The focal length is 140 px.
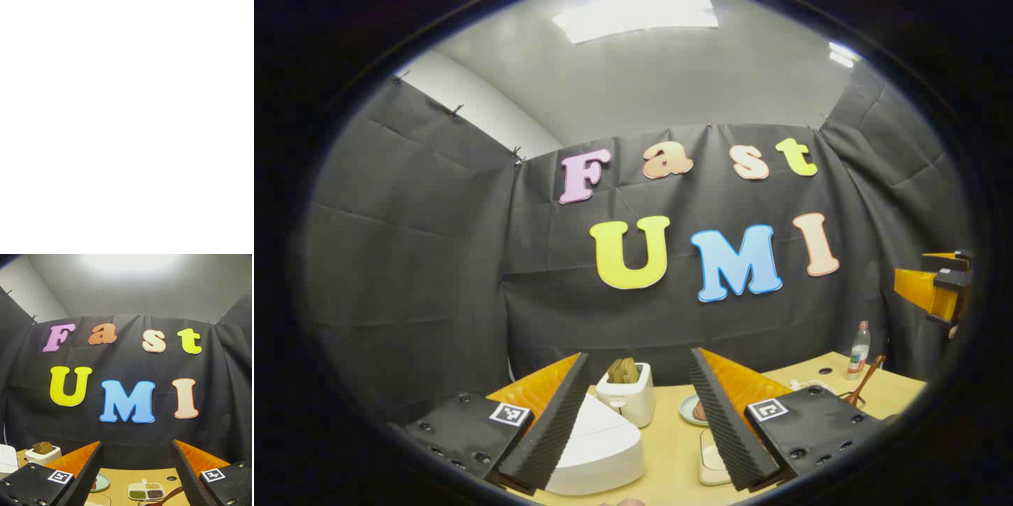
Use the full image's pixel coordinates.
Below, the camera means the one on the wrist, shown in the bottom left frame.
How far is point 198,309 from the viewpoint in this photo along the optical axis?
67.38 inches

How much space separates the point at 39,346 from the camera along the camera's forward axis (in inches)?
37.78

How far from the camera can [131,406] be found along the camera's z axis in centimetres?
79.3

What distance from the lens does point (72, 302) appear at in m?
1.954

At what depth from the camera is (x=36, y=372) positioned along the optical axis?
89.0cm

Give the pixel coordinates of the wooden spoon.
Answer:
(161, 502)

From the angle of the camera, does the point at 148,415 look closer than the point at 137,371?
Yes

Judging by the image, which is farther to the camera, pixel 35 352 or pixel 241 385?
pixel 35 352

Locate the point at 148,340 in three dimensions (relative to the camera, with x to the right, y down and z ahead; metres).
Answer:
(0.159, -0.330, 0.937)

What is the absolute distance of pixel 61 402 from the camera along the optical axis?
822 millimetres

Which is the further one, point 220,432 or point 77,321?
point 77,321

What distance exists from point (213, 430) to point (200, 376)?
43.1 centimetres

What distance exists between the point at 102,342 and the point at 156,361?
0.428 metres

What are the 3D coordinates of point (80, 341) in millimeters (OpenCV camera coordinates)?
(-363, -350, 978)

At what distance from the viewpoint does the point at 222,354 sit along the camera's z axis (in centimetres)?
81.6

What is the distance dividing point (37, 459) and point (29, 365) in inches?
33.83

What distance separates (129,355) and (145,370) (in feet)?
0.533

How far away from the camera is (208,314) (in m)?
1.744
